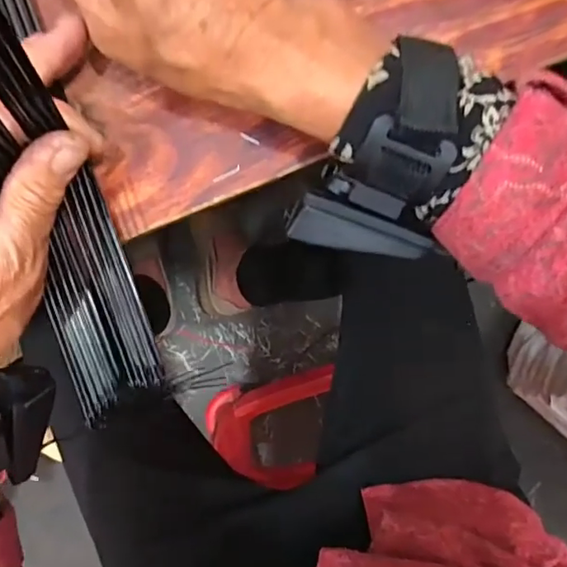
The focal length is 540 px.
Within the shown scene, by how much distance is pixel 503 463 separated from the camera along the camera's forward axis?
512mm

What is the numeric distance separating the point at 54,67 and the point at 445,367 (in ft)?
1.29

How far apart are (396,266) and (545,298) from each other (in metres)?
0.26

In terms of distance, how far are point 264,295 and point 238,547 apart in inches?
15.60

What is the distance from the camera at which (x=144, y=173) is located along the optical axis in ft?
0.86

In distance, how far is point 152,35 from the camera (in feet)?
0.69

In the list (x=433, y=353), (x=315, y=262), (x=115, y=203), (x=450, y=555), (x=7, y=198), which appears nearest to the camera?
(x=7, y=198)

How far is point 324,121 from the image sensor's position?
0.717 feet

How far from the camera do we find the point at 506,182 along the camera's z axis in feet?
0.71

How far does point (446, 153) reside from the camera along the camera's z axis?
0.21 m

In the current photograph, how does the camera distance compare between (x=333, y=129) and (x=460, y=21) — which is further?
(x=460, y=21)

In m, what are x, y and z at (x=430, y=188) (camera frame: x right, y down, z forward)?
(0.057, -0.037, 0.224)

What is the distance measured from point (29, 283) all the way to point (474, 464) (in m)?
0.42

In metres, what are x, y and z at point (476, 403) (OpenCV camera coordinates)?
(0.172, 0.109, 0.498)

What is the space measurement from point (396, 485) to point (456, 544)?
6.7cm

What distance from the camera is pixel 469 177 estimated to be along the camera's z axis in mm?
220

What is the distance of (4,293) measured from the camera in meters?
0.21

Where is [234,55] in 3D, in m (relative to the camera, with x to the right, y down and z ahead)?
(-0.020, -0.087, 0.213)

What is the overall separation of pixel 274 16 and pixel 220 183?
7.9cm

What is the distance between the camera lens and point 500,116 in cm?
21.9

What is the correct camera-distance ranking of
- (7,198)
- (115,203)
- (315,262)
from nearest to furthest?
(7,198) < (115,203) < (315,262)

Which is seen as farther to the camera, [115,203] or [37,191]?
[115,203]

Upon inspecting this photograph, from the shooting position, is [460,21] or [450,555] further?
[450,555]
